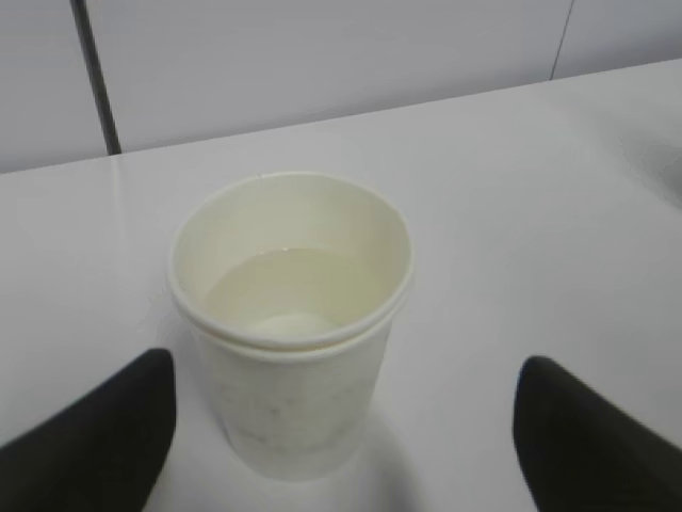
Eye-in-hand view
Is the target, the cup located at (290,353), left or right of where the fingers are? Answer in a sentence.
Relative to the end effector, the cup located at (290,353) falls on the left.
